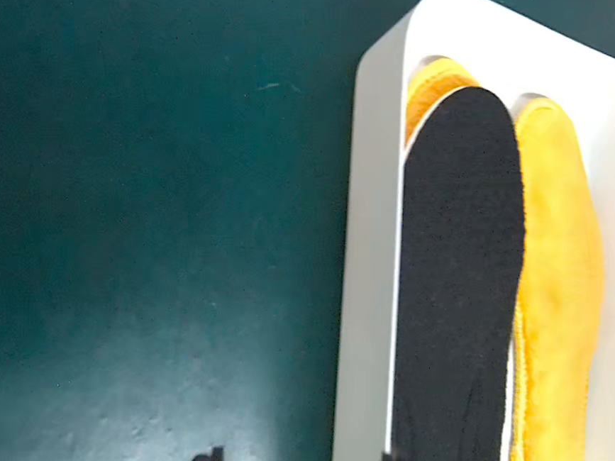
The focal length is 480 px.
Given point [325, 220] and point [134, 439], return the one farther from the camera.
point [325, 220]
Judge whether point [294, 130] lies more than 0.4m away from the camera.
nope
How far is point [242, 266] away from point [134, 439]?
about 0.063m
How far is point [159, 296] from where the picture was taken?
about 0.158m
